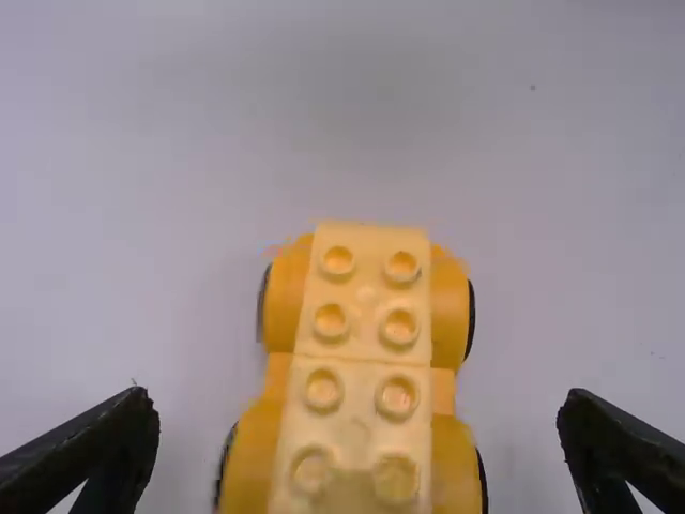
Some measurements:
Q: After going 2.5 centimetres forward, am I still short of the yellow taxi @ (364, 322)?
A: No
Q: Hey, is the hand aimed at the yellow taxi @ (364, 322) to within about 3 centimetres?
A: Yes
